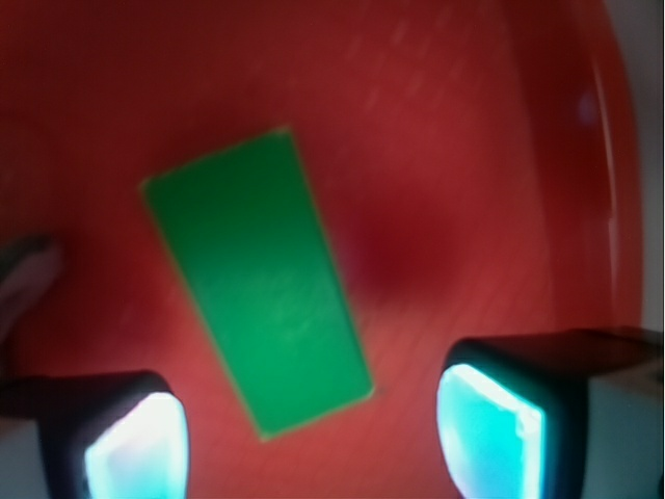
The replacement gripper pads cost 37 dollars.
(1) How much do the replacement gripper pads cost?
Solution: The replacement gripper pads cost 37 dollars.
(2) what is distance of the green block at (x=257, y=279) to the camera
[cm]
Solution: Around 8.1cm.
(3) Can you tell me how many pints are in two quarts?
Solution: Four pints
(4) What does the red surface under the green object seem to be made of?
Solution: It looks like smooth, shiny plastic.
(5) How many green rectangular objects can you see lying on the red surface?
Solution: There is one green rectangular object.
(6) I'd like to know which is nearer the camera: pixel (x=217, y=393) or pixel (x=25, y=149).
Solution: Pixel (x=25, y=149).
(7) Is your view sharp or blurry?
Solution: Blurry and soft
